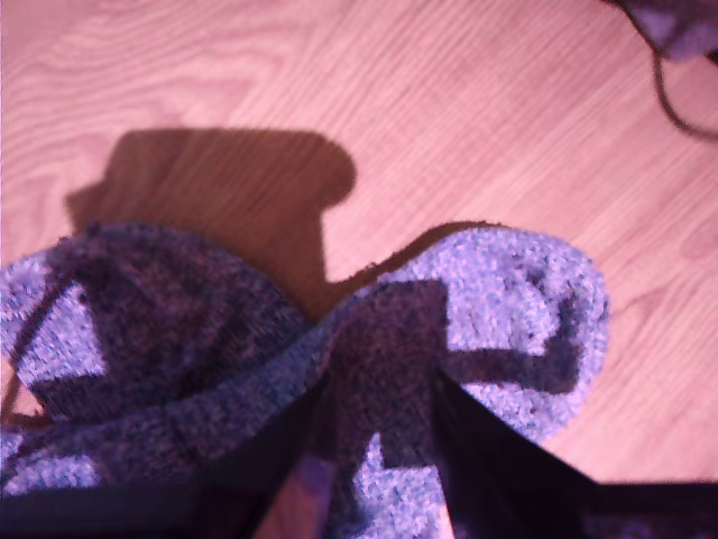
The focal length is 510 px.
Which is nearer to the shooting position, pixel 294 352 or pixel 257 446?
pixel 257 446

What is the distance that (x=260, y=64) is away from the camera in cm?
20.4

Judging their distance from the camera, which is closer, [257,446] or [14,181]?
[257,446]

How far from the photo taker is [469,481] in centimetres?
9.4

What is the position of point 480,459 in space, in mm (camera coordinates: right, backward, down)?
(19, -86, 31)

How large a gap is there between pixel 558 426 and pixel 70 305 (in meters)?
0.177

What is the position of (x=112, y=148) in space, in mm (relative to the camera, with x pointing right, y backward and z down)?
(-96, -193, -48)

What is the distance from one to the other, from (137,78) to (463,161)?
0.132 m

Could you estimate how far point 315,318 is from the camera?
0.194 m

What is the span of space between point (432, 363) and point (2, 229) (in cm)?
16.4

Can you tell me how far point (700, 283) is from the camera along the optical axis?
0.213 metres

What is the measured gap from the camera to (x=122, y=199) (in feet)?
0.628

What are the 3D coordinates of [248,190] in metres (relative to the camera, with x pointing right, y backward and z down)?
(-0.046, -0.197, -0.033)

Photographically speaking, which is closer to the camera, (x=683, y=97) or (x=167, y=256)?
(x=167, y=256)

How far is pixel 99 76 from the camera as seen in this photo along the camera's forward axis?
0.642 feet

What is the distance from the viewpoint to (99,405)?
17.6 centimetres

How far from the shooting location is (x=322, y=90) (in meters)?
0.205

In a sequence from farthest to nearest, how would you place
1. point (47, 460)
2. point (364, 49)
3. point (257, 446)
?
point (364, 49) > point (47, 460) > point (257, 446)

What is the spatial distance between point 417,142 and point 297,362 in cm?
10.2

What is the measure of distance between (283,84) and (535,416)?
15.9 centimetres

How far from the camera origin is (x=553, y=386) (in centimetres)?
18.0

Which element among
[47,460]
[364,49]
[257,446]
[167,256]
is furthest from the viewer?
[364,49]
